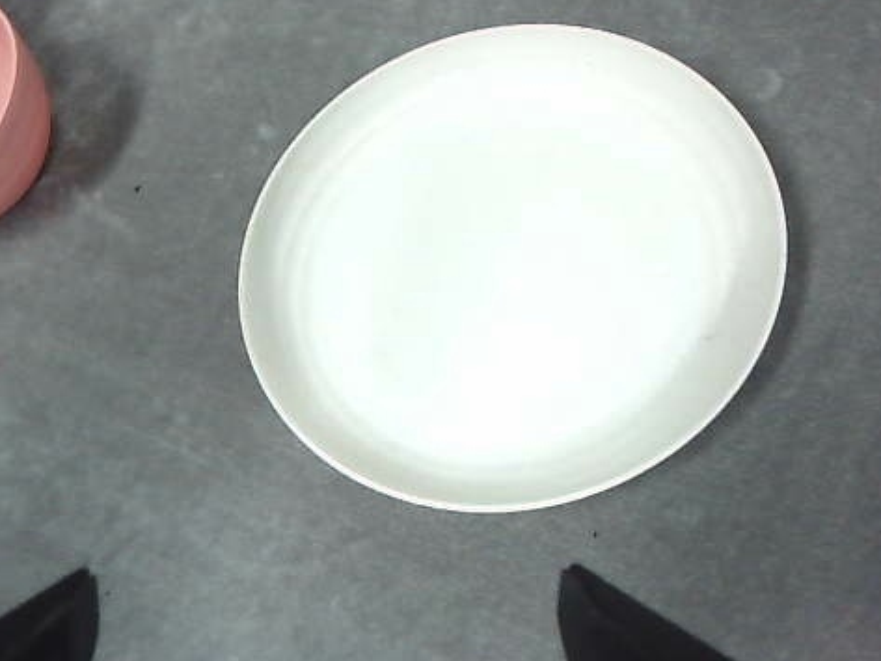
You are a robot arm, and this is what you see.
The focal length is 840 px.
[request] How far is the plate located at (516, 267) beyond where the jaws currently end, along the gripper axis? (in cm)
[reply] 22.9
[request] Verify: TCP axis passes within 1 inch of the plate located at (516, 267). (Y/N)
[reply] N.
